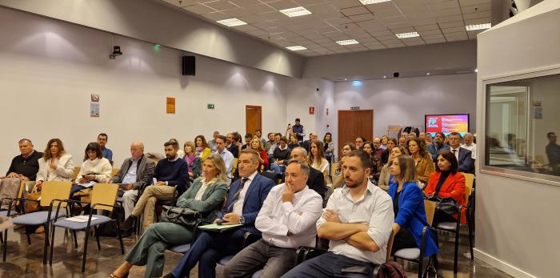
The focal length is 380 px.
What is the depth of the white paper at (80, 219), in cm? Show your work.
Edges: (64, 218), (97, 218)
True span ≈ 38.0 cm
Span in pixels = 97 - 64 = 33 px
Depth = focal length * true span / span in pixels = 380 * 38.0 / 33 = 437.6 cm
